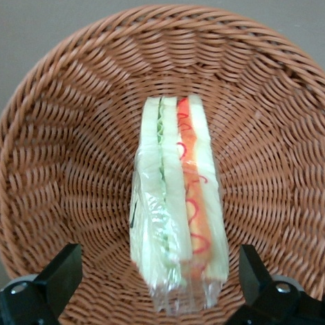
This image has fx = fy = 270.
Question: What distance along the pointing axis separates the jaws from the basket at (50, 167)?
a) 0.043 metres
b) 0.083 metres
c) 0.164 metres
Answer: b) 0.083 metres

Question: State whether the basket at (50, 167) appears left or right of the gripper.
a) left
b) right
Answer: a) left

Question: Give the lateral move that would center the gripper on the sandwich at (177, 201).
Answer: right 0.009 metres

Question: To aim the TCP right at the sandwich at (177, 201), is that up or down in the image?
a) down
b) up
Answer: b) up

Question: how about the basket at (50, 167), up or down from the gripper's centerline in the gripper cam?
a) down
b) up
Answer: b) up

Question: Depth to the sandwich at (177, 201), please.
a) 0.384 metres
b) 0.155 metres
c) 0.244 metres
d) 0.099 metres
Answer: b) 0.155 metres

